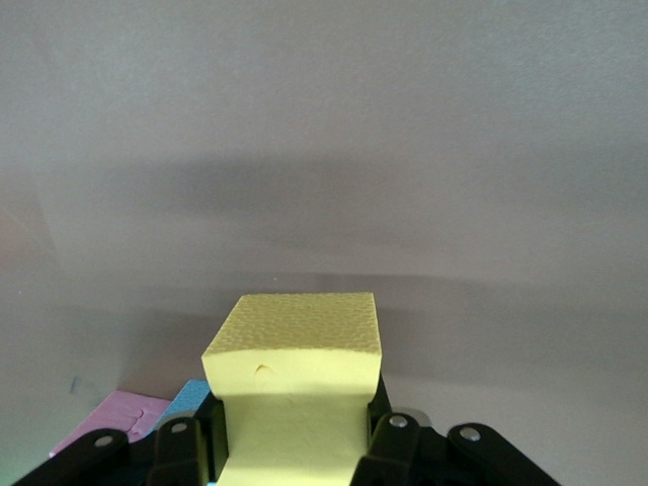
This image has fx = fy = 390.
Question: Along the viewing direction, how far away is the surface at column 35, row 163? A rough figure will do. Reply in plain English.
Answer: From where the picture was taken, the surface at column 35, row 163 is about 24 centimetres away.

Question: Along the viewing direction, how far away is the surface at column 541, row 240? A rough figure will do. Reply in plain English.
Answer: From where the picture was taken, the surface at column 541, row 240 is about 20 centimetres away.

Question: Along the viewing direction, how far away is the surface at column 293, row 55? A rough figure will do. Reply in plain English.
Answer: From where the picture was taken, the surface at column 293, row 55 is about 19 centimetres away.

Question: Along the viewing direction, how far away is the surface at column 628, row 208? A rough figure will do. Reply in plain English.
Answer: From where the picture was taken, the surface at column 628, row 208 is about 19 centimetres away.

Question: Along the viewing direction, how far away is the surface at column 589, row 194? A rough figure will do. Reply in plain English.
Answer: From where the picture was taken, the surface at column 589, row 194 is about 19 centimetres away.

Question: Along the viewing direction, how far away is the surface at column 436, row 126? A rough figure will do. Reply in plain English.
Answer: From where the picture was taken, the surface at column 436, row 126 is about 19 centimetres away.

